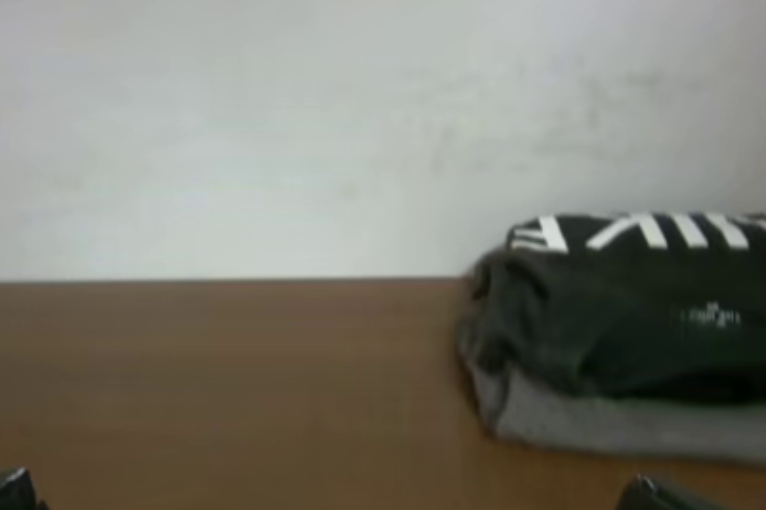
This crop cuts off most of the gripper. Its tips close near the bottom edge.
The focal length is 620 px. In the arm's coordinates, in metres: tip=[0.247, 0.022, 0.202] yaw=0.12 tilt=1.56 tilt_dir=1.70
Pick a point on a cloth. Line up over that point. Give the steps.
Cloth: at (682, 306)
Where the gripper would land: below the picture
Offset right in the picture: about 0.228 m
Offset up in the picture: about 0.301 m
Picture right, in the arm's axes = (cos(yaw), sin(yaw)) = (cos(0.12), sin(0.12)) = (0.993, 0.120)
Picture up, in the arm's axes = (-sin(yaw), cos(yaw)) = (-0.120, 0.993)
Move = offset right * picture right + offset up * picture up = 0.228 * (0.993, 0.120) + 0.301 * (-0.120, 0.993) = (0.190, 0.326) m
New position = tip + move = (0.247, 0.022) + (0.190, 0.326) = (0.437, 0.348) m
Length of the move = sqrt(0.190^2 + 0.326^2) = 0.377 m
Already lined up (within 0.02 m)? 0.377 >= 0.02, so no
